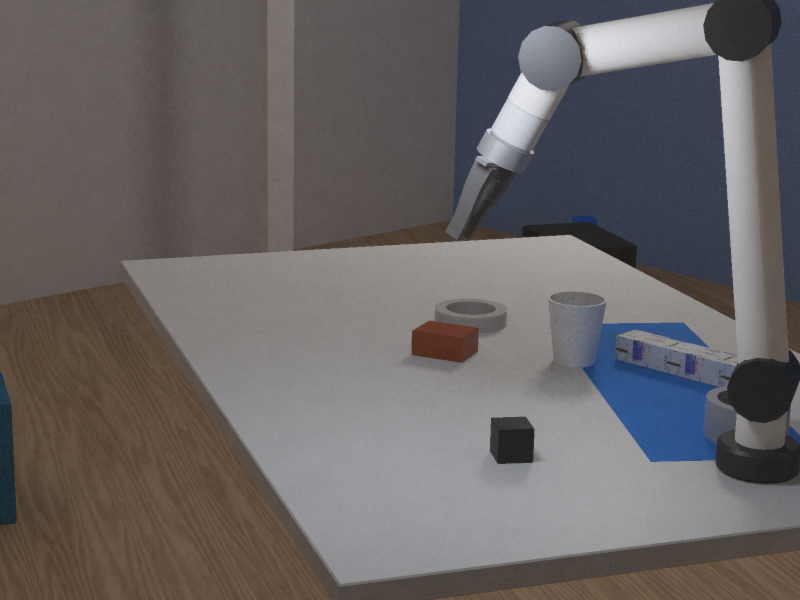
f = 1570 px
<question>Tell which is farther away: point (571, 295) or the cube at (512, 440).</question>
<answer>Point (571, 295)</answer>
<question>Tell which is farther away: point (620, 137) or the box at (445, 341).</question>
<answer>Point (620, 137)</answer>
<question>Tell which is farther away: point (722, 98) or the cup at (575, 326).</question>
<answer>The cup at (575, 326)</answer>
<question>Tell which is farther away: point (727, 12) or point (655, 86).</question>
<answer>Point (655, 86)</answer>
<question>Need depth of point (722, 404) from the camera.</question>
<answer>190 centimetres</answer>
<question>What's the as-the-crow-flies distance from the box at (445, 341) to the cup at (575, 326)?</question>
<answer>18 centimetres</answer>
